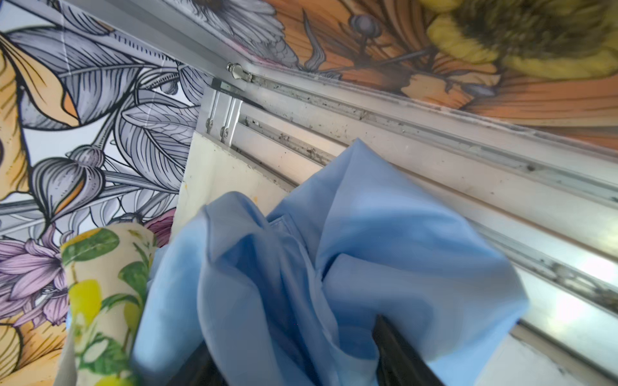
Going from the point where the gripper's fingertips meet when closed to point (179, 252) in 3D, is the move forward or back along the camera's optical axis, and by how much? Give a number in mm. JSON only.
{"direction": "back", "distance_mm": 28}

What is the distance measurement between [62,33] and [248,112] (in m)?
0.139

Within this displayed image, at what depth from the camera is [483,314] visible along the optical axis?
0.080 m

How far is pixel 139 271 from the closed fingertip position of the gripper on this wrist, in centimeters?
8.0

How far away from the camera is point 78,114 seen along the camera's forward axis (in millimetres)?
185

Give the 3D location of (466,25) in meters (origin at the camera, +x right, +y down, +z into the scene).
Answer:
(0.055, -0.056, 0.072)

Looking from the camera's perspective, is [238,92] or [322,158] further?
[238,92]

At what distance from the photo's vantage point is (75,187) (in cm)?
20.4

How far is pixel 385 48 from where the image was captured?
107 mm

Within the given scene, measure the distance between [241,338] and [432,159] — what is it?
153mm

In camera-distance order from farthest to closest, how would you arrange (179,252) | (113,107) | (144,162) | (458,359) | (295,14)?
(144,162)
(113,107)
(295,14)
(458,359)
(179,252)

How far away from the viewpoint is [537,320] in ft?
0.308

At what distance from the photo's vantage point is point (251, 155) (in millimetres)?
205

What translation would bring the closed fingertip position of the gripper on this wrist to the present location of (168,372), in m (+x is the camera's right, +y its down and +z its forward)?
(-0.043, 0.001, -0.024)

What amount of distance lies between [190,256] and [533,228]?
15.0 centimetres

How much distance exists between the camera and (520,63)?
0.078 metres

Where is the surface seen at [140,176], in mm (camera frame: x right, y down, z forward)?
(-181, -30, 241)

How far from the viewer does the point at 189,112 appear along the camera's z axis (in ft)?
0.817

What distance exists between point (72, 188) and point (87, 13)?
0.138 metres

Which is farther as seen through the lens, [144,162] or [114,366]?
[144,162]

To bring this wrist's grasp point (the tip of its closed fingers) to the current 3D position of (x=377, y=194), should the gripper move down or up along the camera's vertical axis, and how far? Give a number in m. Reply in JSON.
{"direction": "up", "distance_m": 0.054}

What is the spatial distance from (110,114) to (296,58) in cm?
17.8

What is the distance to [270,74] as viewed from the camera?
22.9 cm

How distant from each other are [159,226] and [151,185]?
0.057m

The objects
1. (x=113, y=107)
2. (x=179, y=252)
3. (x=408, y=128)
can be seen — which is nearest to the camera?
(x=179, y=252)

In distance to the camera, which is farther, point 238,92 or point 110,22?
point 238,92

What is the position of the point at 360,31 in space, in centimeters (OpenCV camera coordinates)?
(2.7, -7.7, 10.2)
